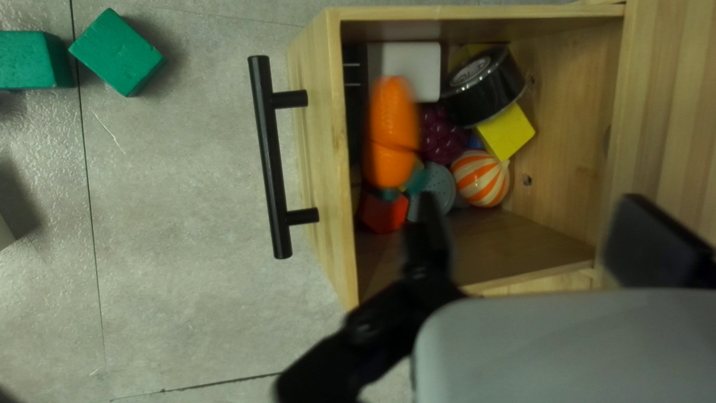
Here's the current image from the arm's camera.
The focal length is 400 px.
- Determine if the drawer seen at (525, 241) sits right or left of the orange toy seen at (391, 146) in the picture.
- Right
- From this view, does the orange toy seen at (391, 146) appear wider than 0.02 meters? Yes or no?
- Yes
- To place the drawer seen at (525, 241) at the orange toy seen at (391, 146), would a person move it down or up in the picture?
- Up
